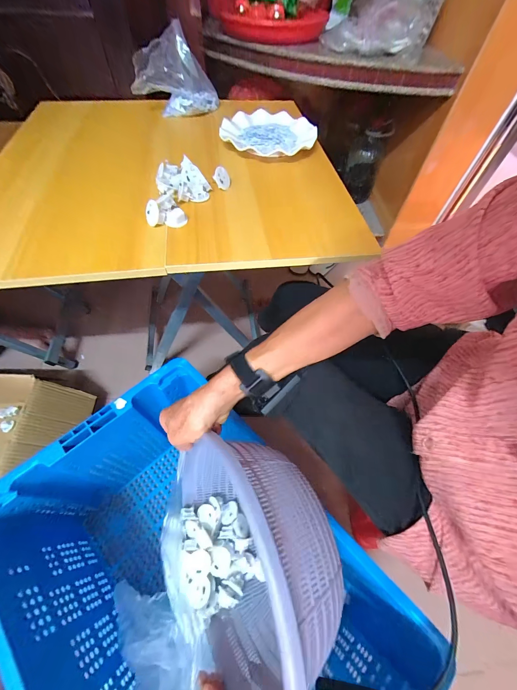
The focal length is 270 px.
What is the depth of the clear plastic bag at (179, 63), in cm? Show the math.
Edges: (169, 23), (215, 110)
True size ≈ 21.2 cm
Apparent size = sqrt((215 - 169)^2 + (110 - 23)^2) = 98 px
Depth = focal length * true size / apparent size = 270 * 21.2 / 98 = 58.4 cm
